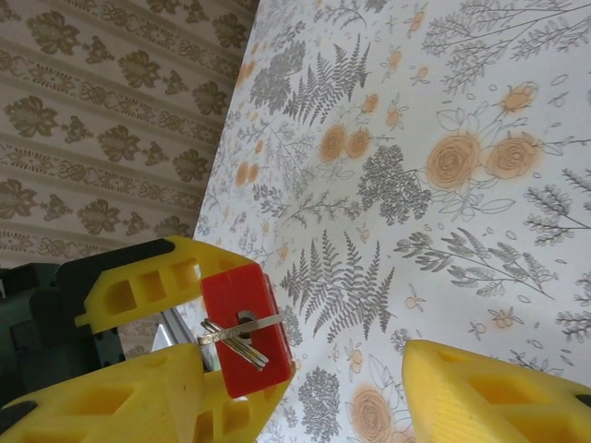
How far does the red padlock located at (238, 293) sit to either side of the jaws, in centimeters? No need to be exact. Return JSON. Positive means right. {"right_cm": -2}
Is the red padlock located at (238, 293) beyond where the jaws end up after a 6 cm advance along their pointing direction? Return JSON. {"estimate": false}
